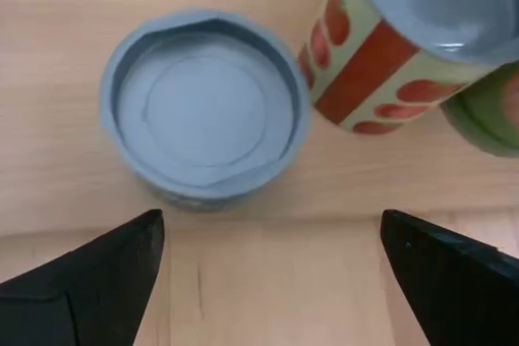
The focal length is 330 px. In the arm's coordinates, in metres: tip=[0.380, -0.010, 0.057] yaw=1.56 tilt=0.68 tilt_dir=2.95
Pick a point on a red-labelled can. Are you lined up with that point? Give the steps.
Red-labelled can: at (412, 51)
Going straight down, the gripper lands at: (264, 228)
Offset right in the picture ≈ 0.031 m
Offset up in the picture ≈ 0.043 m
Picture right, in the arm's axes = (cos(yaw), sin(yaw)) = (cos(1.56), sin(1.56)) = (0.011, 1.000)
Picture up, in the arm's axes = (-sin(yaw), cos(yaw)) = (-1.000, 0.011)
Move = offset right × picture right + offset up × picture up = 0.031 × (0.011, 1.000) + 0.043 × (-1.000, 0.011) = (-0.043, 0.031) m
Target = tip + move = (0.380, -0.010) + (-0.043, 0.031) = (0.337, 0.021) m
Distance to move = √((-0.043)² + 0.031²) = 0.053 m
Lined up (within 0.02 m)? 0.053 ≥ 0.02, so no
